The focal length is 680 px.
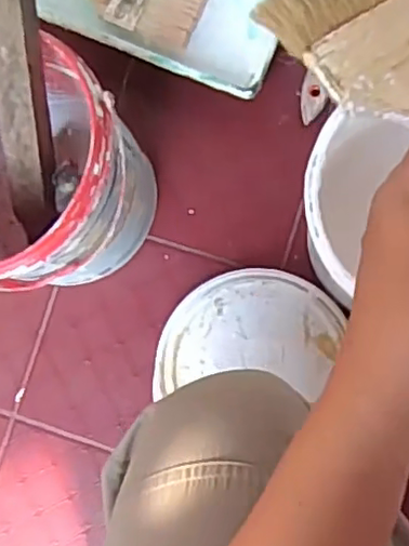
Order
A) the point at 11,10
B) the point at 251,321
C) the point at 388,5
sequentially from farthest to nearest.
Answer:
the point at 251,321 > the point at 11,10 > the point at 388,5

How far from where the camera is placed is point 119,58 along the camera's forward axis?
2.074ft

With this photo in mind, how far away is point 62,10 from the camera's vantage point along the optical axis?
2.127ft

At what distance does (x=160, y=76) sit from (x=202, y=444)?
1.220 feet

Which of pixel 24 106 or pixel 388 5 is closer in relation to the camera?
pixel 388 5

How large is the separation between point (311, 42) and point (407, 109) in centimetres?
5.3

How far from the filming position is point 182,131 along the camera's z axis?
0.63 meters

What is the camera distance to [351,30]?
0.974ft

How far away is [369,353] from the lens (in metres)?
0.26

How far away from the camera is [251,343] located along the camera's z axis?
614 mm

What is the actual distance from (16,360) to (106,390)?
0.09 meters

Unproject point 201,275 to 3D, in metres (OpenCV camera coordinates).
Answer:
(-0.002, 0.002, 0.650)

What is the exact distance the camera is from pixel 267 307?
1.995 feet

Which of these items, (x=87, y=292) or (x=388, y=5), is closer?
(x=388, y=5)

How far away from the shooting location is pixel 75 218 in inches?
18.51

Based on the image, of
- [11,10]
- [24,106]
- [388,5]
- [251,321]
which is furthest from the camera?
[251,321]

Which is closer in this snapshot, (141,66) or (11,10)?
(11,10)

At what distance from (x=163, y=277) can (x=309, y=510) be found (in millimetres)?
412

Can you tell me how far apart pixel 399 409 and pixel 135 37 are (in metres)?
0.49

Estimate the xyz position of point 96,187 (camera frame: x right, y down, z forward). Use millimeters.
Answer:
(-75, -59, 475)

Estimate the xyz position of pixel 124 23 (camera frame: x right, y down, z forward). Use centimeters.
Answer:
(-7.4, -23.2, 63.3)

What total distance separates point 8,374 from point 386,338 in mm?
484

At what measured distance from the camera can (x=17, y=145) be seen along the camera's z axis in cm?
52.6
